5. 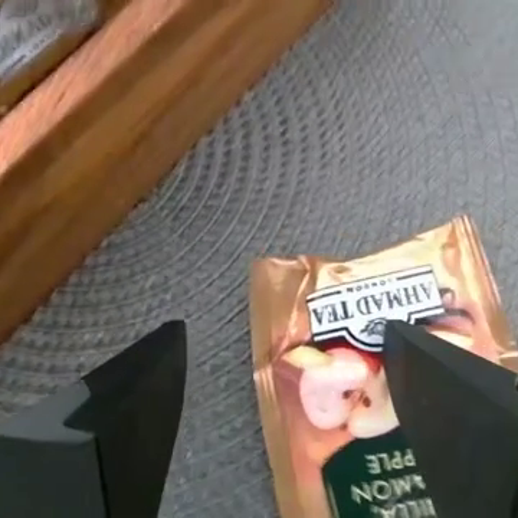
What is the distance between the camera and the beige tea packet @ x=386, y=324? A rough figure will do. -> About 10 centimeters.
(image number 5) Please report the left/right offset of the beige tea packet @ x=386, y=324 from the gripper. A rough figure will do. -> That's 2 centimeters right.
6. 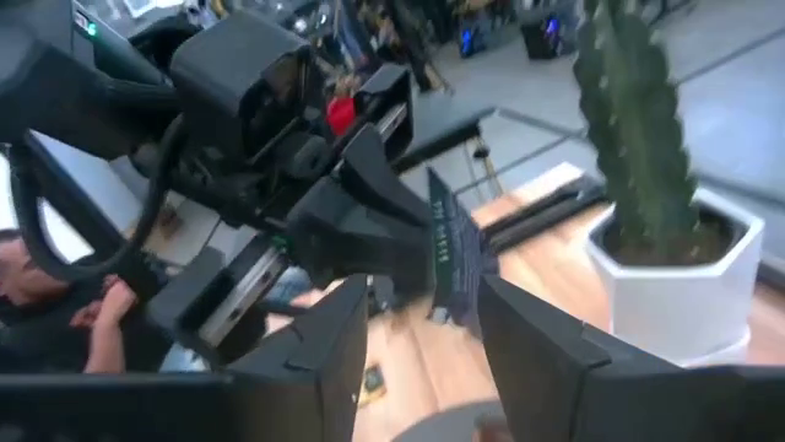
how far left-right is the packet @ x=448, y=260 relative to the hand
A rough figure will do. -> 1 centimeter right or so.
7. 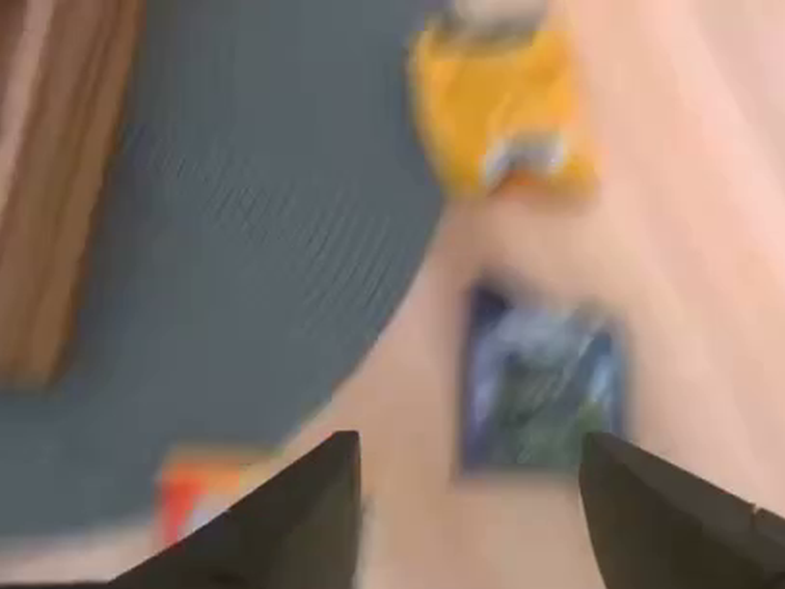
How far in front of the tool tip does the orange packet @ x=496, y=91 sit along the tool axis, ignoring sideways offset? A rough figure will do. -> Still 16 centimeters.
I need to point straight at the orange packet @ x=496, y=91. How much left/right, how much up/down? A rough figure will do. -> Needs 2 centimeters right and 6 centimeters up to point at the orange packet @ x=496, y=91.
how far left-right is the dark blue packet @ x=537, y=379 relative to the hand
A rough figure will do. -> Looks like 3 centimeters right.
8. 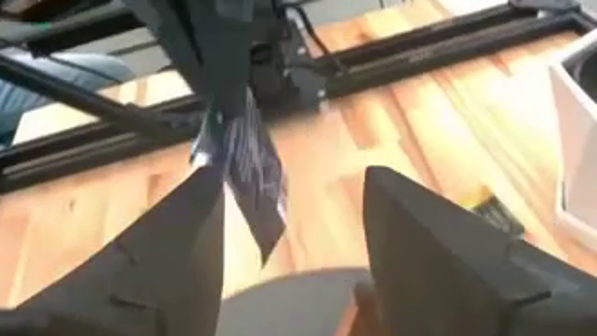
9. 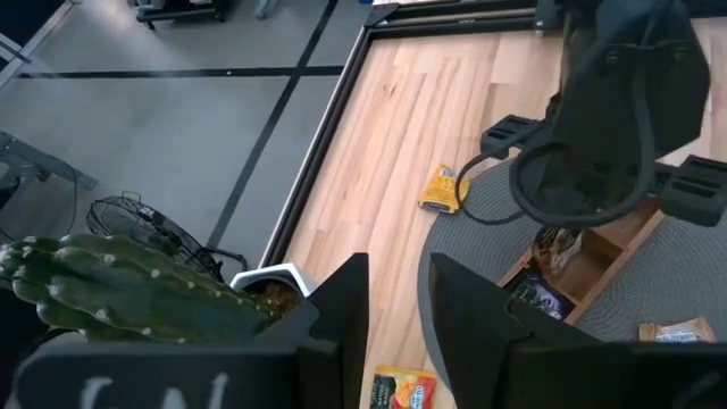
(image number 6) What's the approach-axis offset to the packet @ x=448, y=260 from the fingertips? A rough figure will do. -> 3 centimeters or so.
